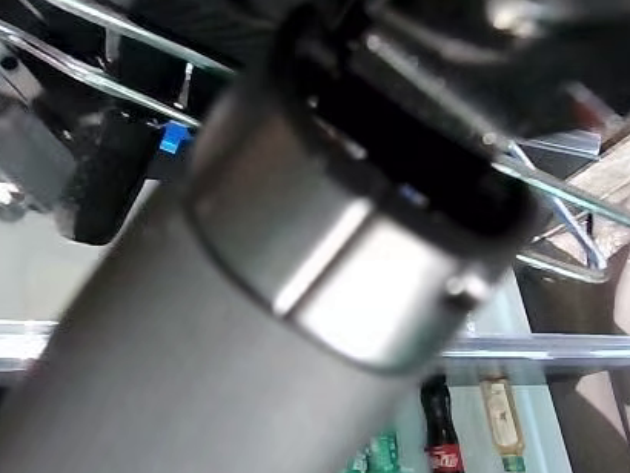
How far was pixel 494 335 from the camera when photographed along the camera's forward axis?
2.245 ft

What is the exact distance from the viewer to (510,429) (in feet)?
2.738

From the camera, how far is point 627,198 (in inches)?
39.95

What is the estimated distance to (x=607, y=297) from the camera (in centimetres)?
104.2

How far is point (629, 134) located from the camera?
87.0 cm

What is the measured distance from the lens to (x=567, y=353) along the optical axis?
71.5 centimetres
